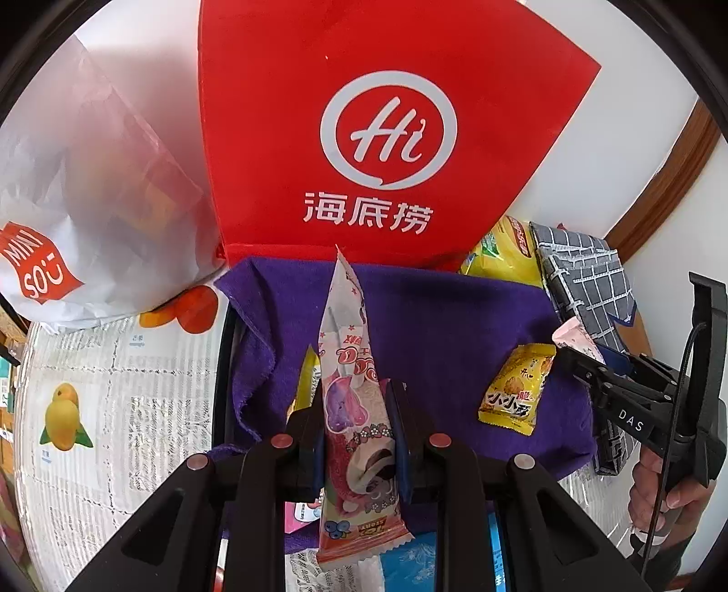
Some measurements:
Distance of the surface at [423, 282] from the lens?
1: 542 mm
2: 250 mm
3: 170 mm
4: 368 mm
2
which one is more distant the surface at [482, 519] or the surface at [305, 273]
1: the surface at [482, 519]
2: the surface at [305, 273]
2
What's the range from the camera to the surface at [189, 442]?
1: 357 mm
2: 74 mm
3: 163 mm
3
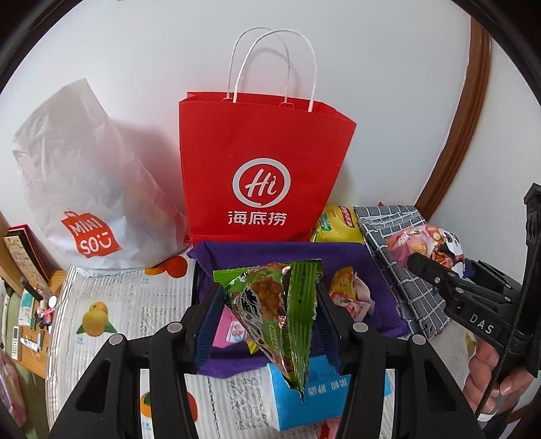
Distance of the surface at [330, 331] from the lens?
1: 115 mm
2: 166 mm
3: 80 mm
3
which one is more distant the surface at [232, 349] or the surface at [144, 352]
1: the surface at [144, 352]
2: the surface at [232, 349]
2
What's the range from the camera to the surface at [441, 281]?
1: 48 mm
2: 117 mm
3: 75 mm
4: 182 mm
2
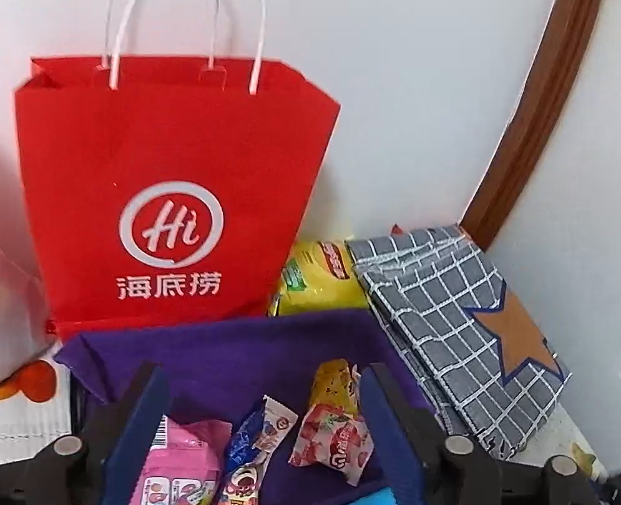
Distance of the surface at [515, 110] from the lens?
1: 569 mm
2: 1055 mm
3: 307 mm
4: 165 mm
1
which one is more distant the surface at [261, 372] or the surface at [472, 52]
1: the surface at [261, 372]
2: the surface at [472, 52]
2
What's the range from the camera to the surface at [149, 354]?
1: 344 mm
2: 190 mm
1
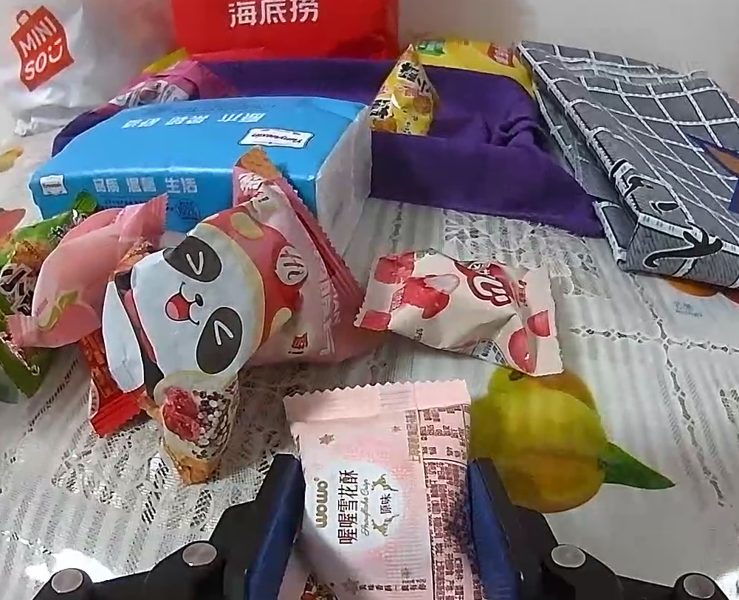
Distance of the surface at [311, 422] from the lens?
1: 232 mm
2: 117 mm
2
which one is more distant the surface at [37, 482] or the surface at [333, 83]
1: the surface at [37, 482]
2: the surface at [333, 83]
2
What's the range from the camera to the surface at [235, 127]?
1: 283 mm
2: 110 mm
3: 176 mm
3
